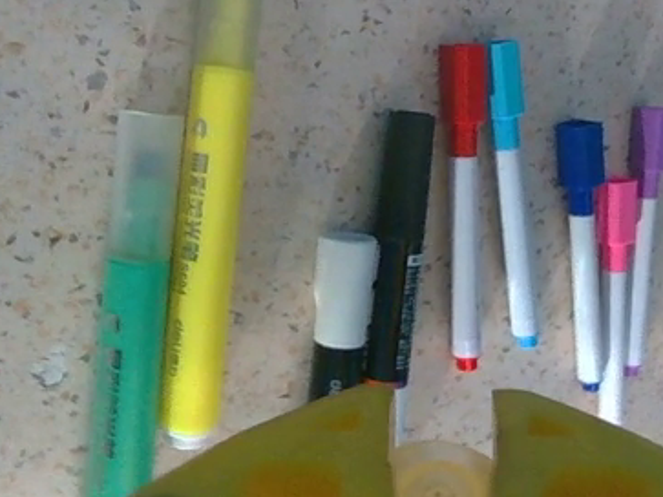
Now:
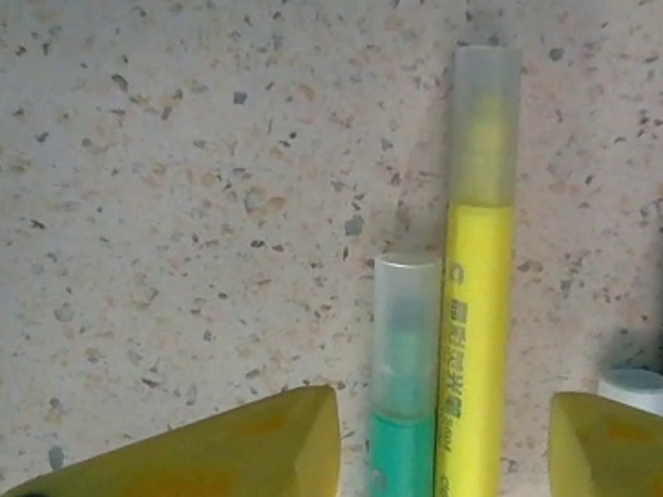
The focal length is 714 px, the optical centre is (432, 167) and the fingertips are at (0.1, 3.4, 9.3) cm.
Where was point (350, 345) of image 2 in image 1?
[85, 198]
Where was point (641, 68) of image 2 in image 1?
out of view
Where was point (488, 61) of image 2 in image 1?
out of view
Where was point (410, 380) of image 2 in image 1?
[149, 224]
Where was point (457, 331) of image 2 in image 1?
[197, 181]
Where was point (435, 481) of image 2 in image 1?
[168, 324]
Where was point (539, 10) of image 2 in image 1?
out of view
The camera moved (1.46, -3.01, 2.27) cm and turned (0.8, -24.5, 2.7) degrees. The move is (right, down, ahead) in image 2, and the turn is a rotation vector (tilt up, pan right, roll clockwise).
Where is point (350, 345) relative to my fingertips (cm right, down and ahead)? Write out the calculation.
Match in image 1: (85, 198)
Lens distortion: small
With the camera's turn undone = (85, 198) rotated by (-0.8, 24.5, -2.7) degrees = (416, 212)
Disparity in y = 212 - 345 = -133 px
Pixels from centre = 212 - 167 = 45 px
Depth = (focal length · move down - pixels from centre · move ahead) / disparity = (714 · (-3.01) - 45 · 2.27) / (-133) = (-2149.14 - 102.15) / (-133) = -2251.29 / (-133) = 16.9 cm
Right of the camera = (x - centre x) · depth / focal length = (350 - 432) · 16.9 / 714 = -1.9 cm
Down from the camera = (y - centre y) · depth / focal length = (345 - 167) · 16.9 / 714 = 4.2 cm
From the fingertips = (right, down, depth) - fingertips = (-1.9, 4.2, 16.9) - (0.1, 3.4, 9.3) = (-2.0, 0.8, 7.6) cm
Between the fingers? no
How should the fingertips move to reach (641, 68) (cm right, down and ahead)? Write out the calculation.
Match in image 1: out of view, so can't triangulate
Depth by eye ≈ 17.4 cm
Right of the camera = (x - centre x) · depth / focal length = (641 - 432) · 17.4 / 714 = 5.1 cm
Down from the camera = (y - centre y) · depth / focal length = (68 - 167) · 17.4 / 714 = -2.4 cm
From the fingertips = (right, down, depth) - fingertips = (5.1, -2.4, 17.4) - (0.1, 3.4, 9.3) = (5.0, -5.8, 8.1) cm
Between the fingers? no
